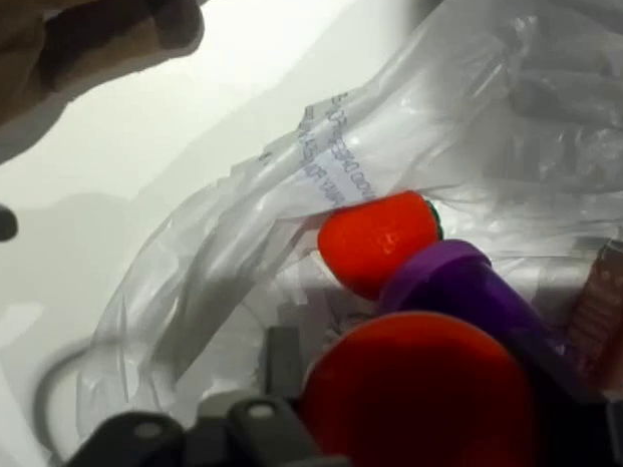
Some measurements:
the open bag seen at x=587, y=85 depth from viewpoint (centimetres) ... 28.1
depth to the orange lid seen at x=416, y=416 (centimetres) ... 14.8
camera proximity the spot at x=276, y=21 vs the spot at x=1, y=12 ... spot at x=1, y=12
